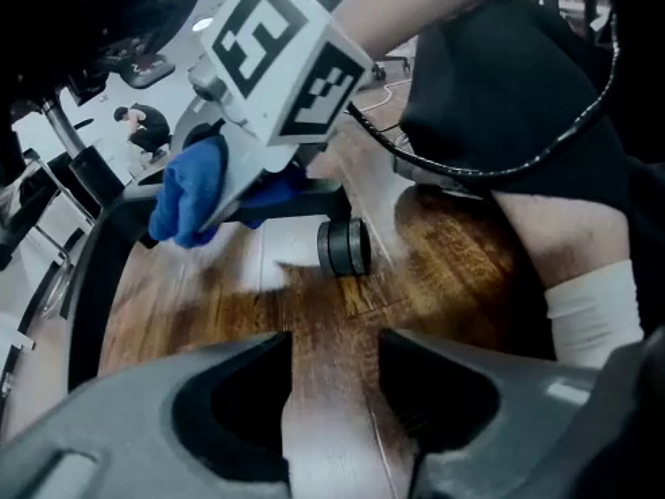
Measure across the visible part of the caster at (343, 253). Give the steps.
Real span ≈ 5.5 cm
Edges: (341, 220), (345, 275)
Span in the image = √((345 − 341)² + (275 − 220)²) = 55 px
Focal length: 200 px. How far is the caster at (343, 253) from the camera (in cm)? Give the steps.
Distance from the camera = focal length × real span / span in the image = 200 × 5.5 / 55 = 20.0 cm
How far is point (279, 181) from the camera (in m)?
0.162
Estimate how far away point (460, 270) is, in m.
0.191
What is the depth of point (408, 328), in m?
0.170
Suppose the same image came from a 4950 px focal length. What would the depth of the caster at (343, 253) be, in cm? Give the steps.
Distance from the camera = focal length × real span / span in the image = 4950 × 5.5 / 55 = 495.0 cm
